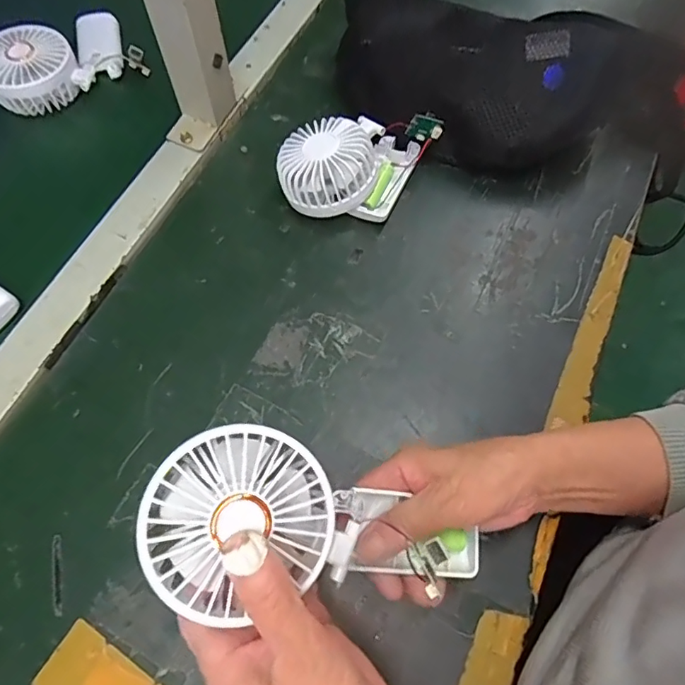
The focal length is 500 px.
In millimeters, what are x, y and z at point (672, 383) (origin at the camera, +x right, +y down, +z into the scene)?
(778, 97, 1184)

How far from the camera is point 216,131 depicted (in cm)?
49.5

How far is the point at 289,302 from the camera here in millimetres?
430

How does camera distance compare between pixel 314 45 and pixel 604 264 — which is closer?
pixel 604 264

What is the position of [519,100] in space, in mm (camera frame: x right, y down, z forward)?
(160, -218, 455)

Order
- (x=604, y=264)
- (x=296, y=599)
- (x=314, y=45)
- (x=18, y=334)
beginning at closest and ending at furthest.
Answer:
(x=296, y=599) < (x=18, y=334) < (x=604, y=264) < (x=314, y=45)

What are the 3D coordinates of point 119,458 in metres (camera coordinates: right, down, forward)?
(-0.167, 0.087, 0.377)

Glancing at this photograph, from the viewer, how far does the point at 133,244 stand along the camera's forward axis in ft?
1.46

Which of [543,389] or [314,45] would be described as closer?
[543,389]

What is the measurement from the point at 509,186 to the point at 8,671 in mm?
537

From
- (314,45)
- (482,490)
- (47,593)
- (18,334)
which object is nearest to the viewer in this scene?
(482,490)

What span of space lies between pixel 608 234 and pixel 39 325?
1.609 feet

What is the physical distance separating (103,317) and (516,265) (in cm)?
35.4

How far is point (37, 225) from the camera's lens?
0.50m

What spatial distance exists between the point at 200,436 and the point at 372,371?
19.3 cm

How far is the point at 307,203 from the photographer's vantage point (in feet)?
1.44

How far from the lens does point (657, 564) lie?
0.26 m

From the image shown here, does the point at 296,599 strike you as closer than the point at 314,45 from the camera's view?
Yes

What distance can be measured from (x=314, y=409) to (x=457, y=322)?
13.8 centimetres

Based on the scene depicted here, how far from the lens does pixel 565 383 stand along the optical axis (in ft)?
1.29

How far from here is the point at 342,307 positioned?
42.6 centimetres

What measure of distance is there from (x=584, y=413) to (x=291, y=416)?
0.738 feet

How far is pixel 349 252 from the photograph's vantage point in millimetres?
448
